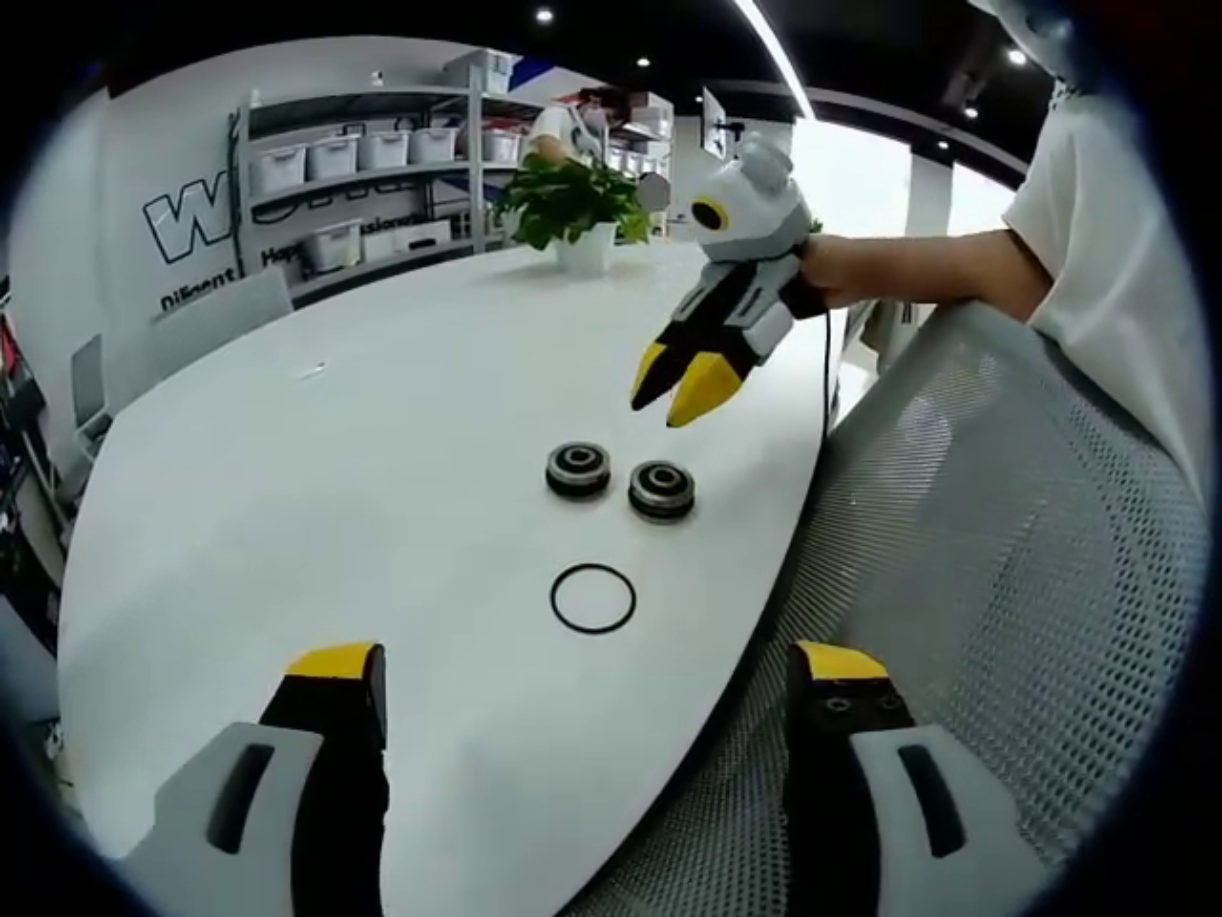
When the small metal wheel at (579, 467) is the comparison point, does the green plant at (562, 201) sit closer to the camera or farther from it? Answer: farther
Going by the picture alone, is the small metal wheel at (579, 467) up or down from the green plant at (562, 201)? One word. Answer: down
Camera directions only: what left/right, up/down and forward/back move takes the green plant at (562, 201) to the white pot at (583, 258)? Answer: 4.4 cm to the right, 10.0 cm down and 10.1 cm forward
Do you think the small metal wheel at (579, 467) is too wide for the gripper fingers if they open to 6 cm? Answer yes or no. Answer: no
